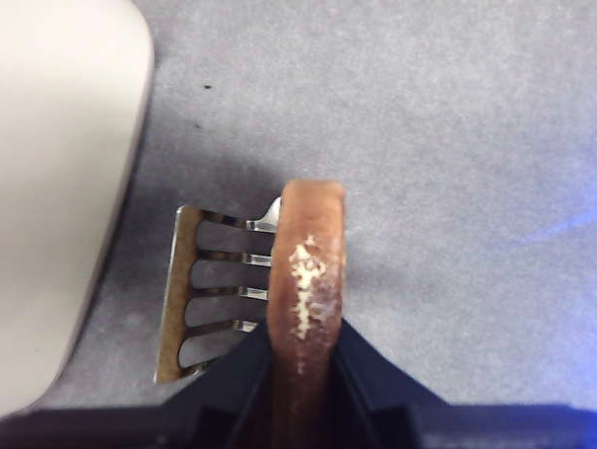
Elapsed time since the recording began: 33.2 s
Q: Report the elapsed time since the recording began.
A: 33.2 s
Q: Which is farther away in this picture, the crust located at column 305, row 278 or the spot located at column 39, row 189?
A: Probably the spot located at column 39, row 189.
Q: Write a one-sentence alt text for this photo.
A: A gripper holds a brown item with pale worn patches above a grey surface, near a slotted metal piece and a whitish object with a curved edge.
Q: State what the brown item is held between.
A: the dark gripper fingers
Q: how far away is the point at column 433, row 176 from the camera in this shot
Give it in metres.
A: It's 0.242 metres away.
Q: Where along the depth axis is the rack located at column 202, row 289, counting from the camera? Give it in metres.
A: 0.265 metres from the camera.
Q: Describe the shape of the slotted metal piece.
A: comb-like, with several prongs
